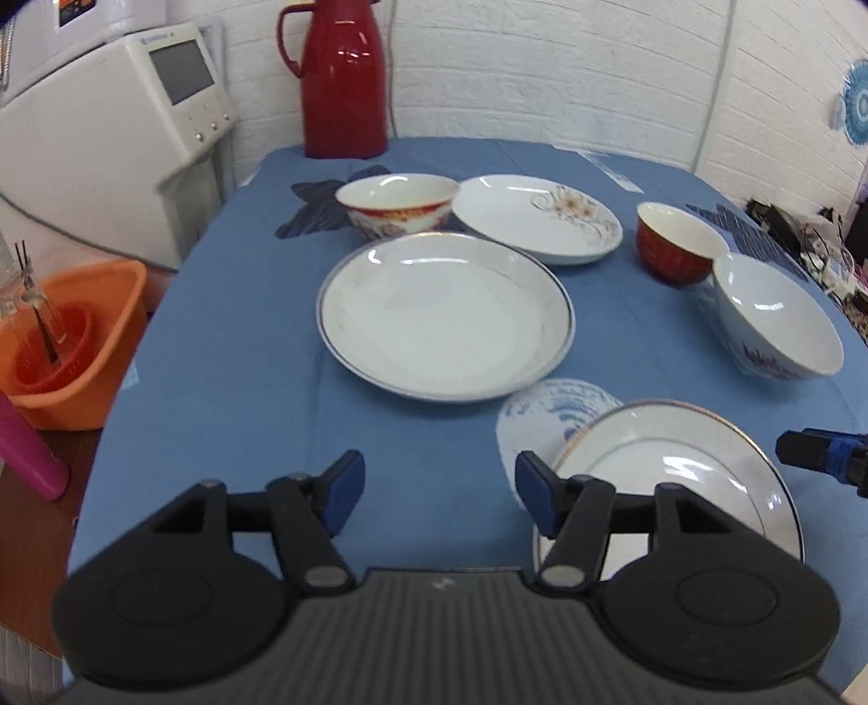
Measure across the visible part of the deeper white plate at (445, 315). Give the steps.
Actual span ≈ 17.4 cm
Edges: (317, 317), (574, 317)
Apparent span = 574 - 317 = 257 px
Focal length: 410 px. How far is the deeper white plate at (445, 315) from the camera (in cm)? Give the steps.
Depth = focal length * actual span / apparent span = 410 * 17.4 / 257 = 27.8 cm
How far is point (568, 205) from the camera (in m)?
0.433
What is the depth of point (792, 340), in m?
0.287
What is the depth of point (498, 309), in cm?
30.1
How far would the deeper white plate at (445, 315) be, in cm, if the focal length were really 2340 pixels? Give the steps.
Depth = focal length * actual span / apparent span = 2340 * 17.4 / 257 = 158.4 cm
